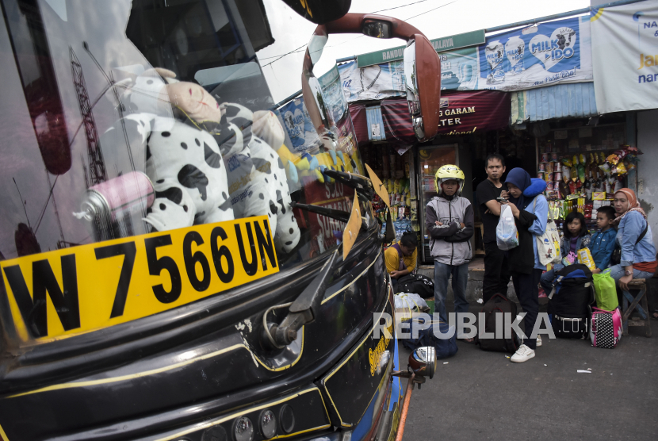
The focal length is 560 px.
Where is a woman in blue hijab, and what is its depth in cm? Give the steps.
Location: (526, 251)
Opposite edges: (526, 171), (526, 360)
Size in pixels = 360 - 171 = 189 px
Physical size ≈ 162.0 cm
Depth = focal length × physical size / size in pixels = 560 × 162.0 / 189 = 480.0 cm
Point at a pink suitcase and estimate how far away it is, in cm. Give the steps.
Location: (605, 327)
Opposite edges: (605, 347), (606, 311)
Size in pixels = √((606 - 605)² + (347 - 311)²) = 36 px
Physical size ≈ 31.8 cm
Depth = focal length × physical size / size in pixels = 560 × 31.8 / 36 = 494.7 cm
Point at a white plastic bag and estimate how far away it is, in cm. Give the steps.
Location: (506, 230)
Opposite edges: (505, 205), (507, 249)
Size in pixels = √((507 - 505)² + (249 - 205)²) = 44 px
Physical size ≈ 36.4 cm
Depth = focal length × physical size / size in pixels = 560 × 36.4 / 44 = 463.3 cm
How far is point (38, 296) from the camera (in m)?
1.881
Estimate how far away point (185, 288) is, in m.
2.019
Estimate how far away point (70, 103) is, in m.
1.971
